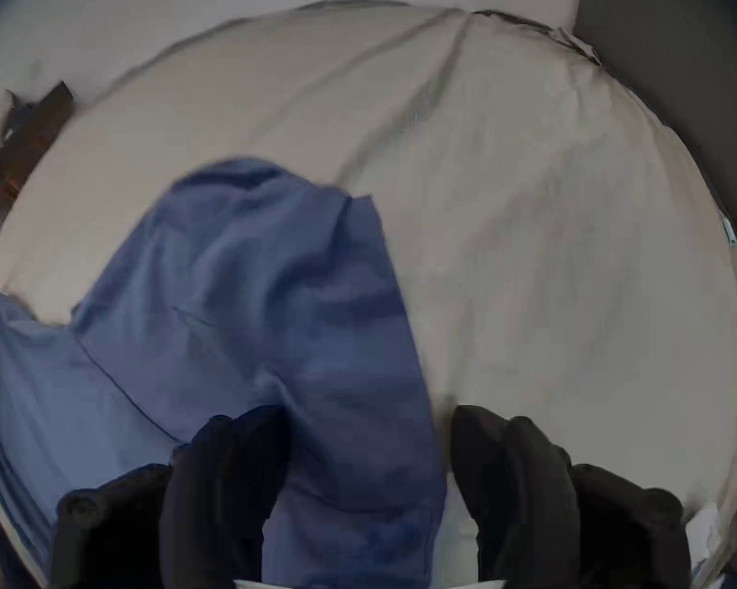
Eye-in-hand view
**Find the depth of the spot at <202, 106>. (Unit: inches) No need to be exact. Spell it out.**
seven inches

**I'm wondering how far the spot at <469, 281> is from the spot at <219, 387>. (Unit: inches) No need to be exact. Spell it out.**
five inches

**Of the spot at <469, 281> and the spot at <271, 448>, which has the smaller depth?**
the spot at <271, 448>

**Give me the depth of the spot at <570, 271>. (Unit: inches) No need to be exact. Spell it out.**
four inches

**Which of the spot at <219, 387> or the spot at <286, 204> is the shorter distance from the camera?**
the spot at <219, 387>

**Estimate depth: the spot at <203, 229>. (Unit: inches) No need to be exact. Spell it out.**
five inches

